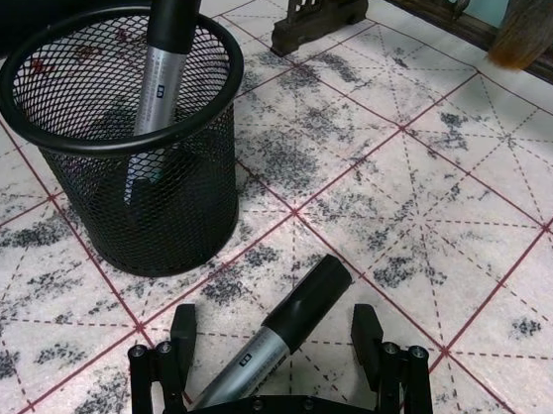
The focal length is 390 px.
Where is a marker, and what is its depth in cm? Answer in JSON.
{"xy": [288, 326], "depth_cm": 16.7}
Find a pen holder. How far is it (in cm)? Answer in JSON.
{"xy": [143, 228], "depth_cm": 16.3}
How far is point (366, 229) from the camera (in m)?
0.214
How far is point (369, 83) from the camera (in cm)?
29.0
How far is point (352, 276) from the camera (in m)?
0.197
